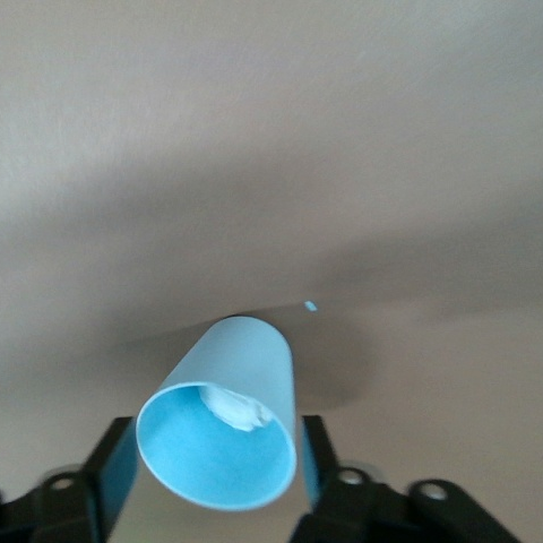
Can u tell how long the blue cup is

3.6 inches

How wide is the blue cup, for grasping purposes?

2.6 inches

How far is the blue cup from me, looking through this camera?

8.1 inches

